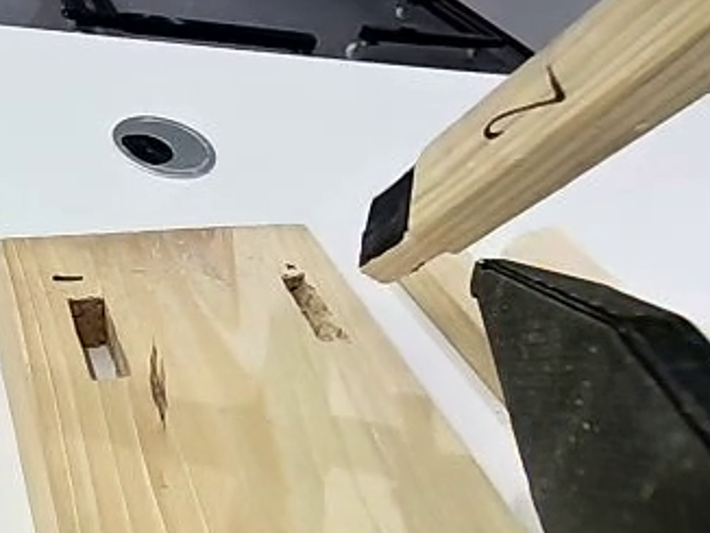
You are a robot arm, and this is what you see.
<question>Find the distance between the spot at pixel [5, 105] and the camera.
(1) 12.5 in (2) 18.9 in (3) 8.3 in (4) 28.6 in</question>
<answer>(1)</answer>
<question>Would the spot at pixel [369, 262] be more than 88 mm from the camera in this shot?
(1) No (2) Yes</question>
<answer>(2)</answer>
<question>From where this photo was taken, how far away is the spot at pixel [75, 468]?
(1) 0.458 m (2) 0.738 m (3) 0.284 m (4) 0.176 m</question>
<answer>(4)</answer>
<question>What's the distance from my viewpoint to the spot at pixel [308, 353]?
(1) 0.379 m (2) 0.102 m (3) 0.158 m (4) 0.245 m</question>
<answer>(4)</answer>
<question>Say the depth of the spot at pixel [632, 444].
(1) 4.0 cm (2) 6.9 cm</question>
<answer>(2)</answer>
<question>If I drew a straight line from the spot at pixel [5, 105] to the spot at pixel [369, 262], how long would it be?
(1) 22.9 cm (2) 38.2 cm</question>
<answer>(1)</answer>
